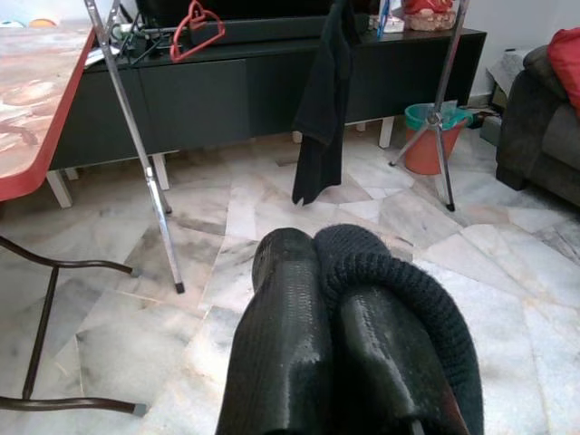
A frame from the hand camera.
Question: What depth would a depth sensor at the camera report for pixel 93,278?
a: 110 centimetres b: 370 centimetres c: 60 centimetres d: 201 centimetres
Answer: a

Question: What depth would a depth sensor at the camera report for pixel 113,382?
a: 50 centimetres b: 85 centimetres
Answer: b

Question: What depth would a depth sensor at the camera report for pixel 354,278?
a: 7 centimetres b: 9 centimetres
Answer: a

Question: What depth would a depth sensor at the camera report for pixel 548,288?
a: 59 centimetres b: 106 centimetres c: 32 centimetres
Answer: b

